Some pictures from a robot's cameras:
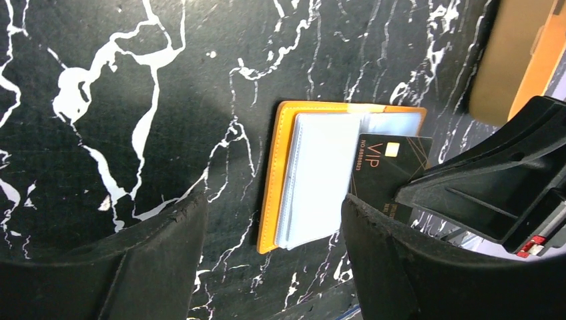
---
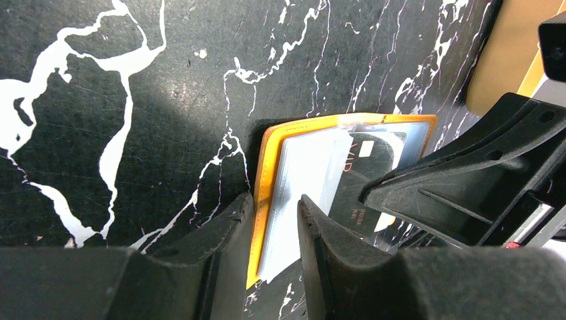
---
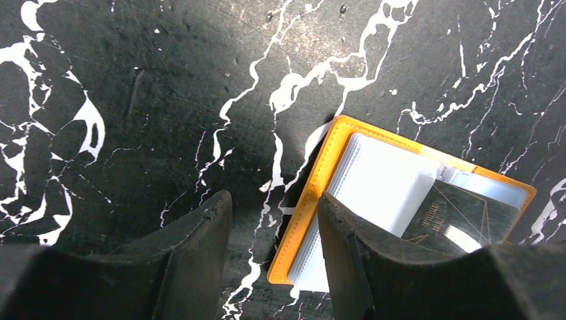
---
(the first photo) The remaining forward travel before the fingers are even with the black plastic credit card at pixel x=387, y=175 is 4.9 cm.
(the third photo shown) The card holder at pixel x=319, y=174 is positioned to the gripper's right.
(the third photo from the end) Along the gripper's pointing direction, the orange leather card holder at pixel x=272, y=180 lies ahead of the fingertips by 2.4 cm.
